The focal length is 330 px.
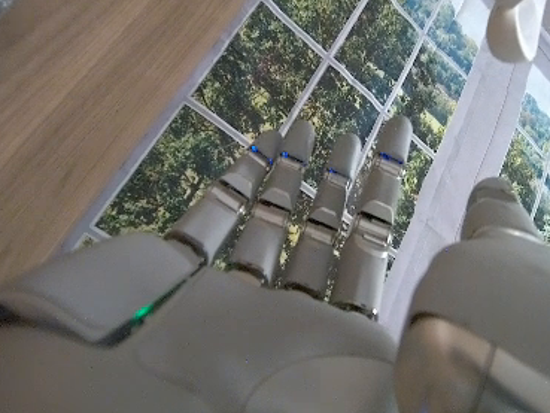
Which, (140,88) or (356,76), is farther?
(356,76)

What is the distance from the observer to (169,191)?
464 mm

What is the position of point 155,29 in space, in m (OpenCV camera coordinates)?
(-0.113, -0.160, 0.353)

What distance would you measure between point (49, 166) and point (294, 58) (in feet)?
1.169

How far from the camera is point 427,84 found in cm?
60.2

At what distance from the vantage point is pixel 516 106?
657 millimetres

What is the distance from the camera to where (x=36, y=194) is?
334 mm

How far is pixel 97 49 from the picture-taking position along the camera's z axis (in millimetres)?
299

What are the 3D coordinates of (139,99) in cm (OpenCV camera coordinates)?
(-14.6, -10.9, 40.0)

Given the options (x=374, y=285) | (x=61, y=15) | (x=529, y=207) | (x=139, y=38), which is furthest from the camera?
(x=529, y=207)

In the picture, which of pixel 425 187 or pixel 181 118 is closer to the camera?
pixel 181 118

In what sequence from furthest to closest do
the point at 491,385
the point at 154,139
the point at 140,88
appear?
the point at 154,139, the point at 140,88, the point at 491,385

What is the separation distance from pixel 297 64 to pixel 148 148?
0.822 feet

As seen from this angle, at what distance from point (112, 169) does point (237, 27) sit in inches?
10.23

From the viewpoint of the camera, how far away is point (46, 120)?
0.962 ft

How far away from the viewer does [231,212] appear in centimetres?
12.3

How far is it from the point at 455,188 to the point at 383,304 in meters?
0.253

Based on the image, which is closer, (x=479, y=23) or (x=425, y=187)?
(x=425, y=187)

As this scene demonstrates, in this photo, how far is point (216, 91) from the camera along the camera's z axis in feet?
1.627

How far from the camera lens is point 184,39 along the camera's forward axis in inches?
16.37

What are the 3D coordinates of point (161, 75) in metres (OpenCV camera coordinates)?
(-0.127, -0.140, 0.415)

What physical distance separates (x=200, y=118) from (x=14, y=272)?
0.848 ft

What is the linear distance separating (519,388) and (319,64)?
1.830 feet
